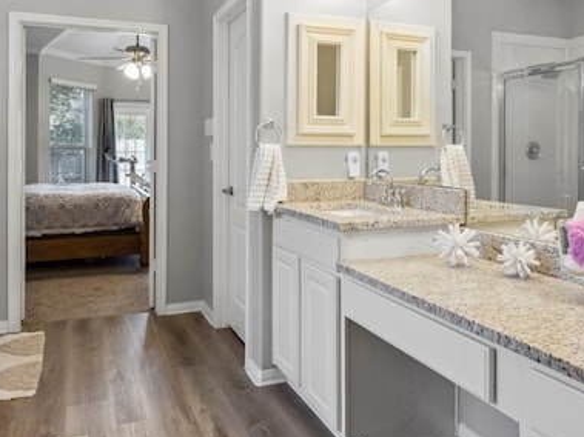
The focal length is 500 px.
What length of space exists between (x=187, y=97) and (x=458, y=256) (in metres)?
2.46

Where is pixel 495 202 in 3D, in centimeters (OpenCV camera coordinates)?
(78, -7, 199)

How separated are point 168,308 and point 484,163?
250 cm

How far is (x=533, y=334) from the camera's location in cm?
113

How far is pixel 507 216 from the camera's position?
6.33ft

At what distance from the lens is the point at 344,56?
2627mm

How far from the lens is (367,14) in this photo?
2665 mm

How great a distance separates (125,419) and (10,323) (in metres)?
1.51

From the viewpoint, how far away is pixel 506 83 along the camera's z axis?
6.13 ft

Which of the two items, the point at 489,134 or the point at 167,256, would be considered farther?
the point at 167,256

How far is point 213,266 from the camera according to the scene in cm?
343

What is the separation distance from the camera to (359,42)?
265cm

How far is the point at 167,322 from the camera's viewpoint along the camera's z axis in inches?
138

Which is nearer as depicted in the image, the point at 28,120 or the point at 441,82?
the point at 441,82

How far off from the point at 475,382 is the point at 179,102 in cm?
292

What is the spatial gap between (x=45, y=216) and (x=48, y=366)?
2263 millimetres

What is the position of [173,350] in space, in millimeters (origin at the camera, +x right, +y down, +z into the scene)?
(-721, 789, 3019)

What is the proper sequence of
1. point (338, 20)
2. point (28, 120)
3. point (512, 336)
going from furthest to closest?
point (28, 120) → point (338, 20) → point (512, 336)

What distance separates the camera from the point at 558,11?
1624mm

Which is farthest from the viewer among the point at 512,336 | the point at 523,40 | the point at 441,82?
the point at 441,82

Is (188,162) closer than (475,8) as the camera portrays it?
No

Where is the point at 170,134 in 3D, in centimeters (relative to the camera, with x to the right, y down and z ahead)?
(-90, -62, 356)

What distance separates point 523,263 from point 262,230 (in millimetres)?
1281
